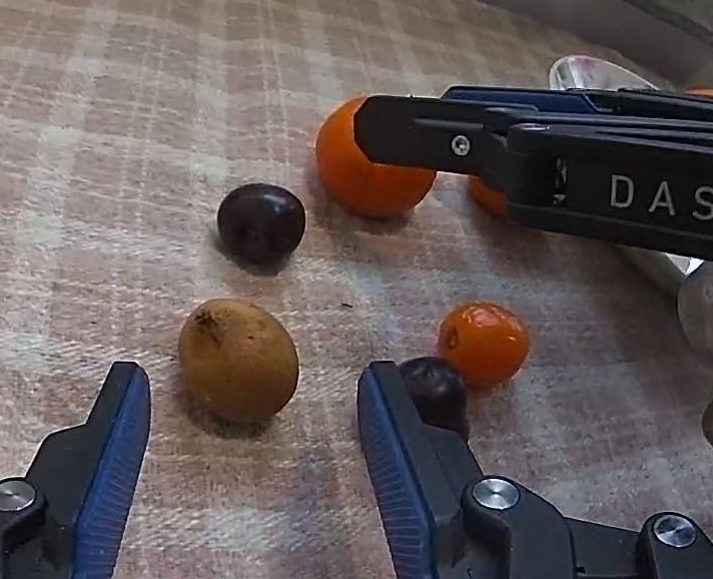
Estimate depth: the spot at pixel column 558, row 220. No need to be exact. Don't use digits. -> One hundred ten millimetres.
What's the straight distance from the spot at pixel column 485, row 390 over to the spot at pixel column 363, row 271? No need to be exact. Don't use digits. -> Fifty-two millimetres.
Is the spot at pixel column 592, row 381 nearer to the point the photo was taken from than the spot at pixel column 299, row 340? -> No.
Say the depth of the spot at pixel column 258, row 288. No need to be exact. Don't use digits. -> One hundred seventy-one millimetres.
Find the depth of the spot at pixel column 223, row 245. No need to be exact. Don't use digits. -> One hundred seventy-four millimetres.
